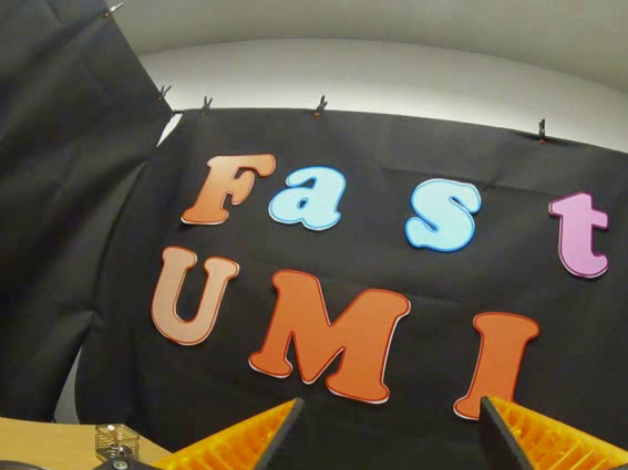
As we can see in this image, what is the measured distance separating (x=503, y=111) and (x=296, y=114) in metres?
1.315

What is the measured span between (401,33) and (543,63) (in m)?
1.048

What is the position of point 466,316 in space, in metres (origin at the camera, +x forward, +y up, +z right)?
(0.734, -0.213, 0.341)

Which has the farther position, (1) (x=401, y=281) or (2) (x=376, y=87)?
(2) (x=376, y=87)

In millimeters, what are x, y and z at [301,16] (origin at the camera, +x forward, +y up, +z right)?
(2212, 1868, -204)

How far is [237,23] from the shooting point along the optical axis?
2.434 metres

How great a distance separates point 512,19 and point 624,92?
1.057 metres

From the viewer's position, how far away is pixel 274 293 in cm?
88.5

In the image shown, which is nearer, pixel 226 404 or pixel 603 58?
pixel 226 404

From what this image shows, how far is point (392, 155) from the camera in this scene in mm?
1013

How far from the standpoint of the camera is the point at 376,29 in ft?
7.086

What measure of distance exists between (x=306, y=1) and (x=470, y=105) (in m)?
1.493

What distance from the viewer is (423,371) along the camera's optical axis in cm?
70.9

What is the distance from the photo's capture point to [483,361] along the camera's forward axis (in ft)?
2.227

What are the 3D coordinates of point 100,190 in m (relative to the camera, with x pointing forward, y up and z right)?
(1.085, 0.179, -0.775)

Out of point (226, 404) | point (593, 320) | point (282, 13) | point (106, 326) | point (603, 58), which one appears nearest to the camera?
point (593, 320)

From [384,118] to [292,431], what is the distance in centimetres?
114.8

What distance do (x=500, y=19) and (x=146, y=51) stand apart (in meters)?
3.337

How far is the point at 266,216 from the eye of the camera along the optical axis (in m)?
1.007

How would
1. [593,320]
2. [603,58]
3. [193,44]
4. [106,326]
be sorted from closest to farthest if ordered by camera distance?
1. [593,320]
2. [106,326]
3. [603,58]
4. [193,44]

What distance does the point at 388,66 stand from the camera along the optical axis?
6.907 ft

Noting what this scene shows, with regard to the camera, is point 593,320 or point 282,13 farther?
point 282,13

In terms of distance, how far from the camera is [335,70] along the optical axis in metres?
2.187
